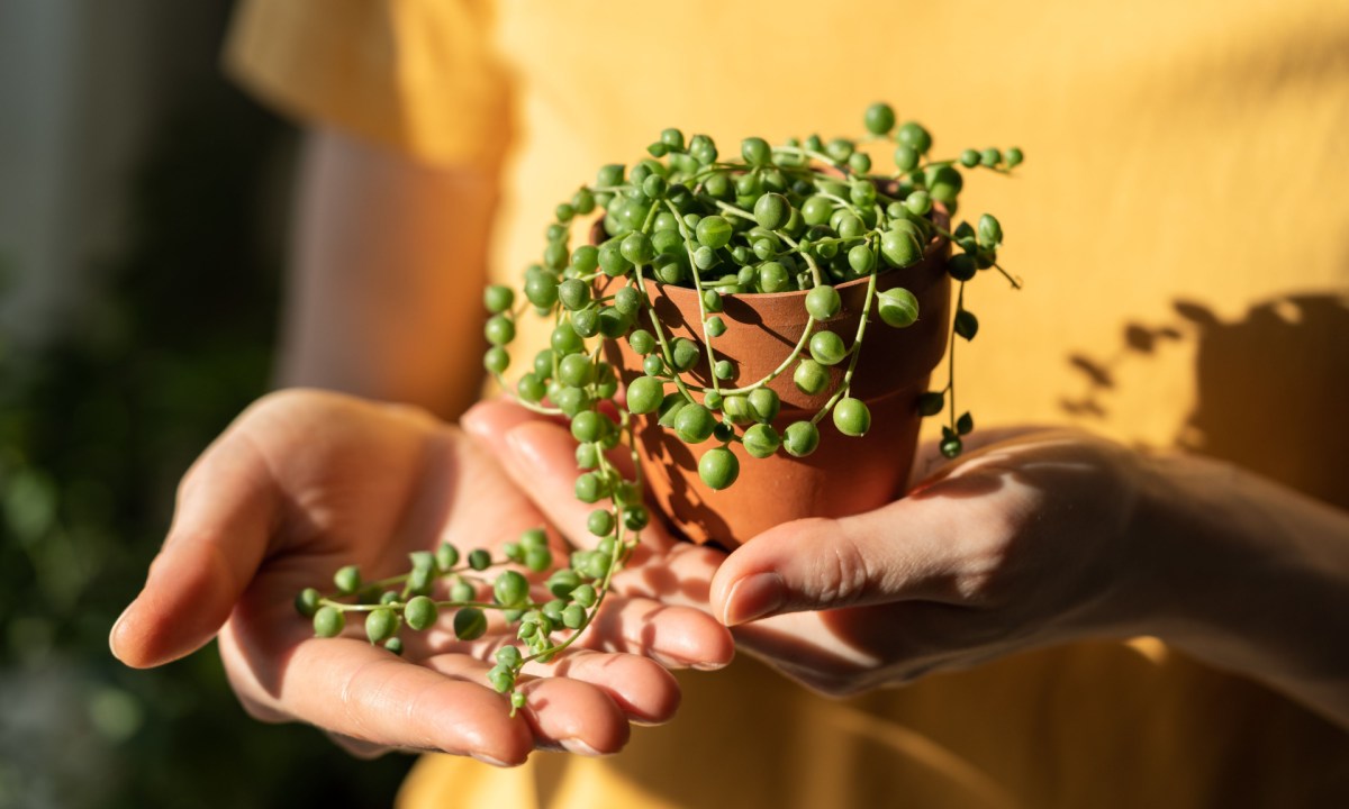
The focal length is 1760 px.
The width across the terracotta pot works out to 90 millimetres.
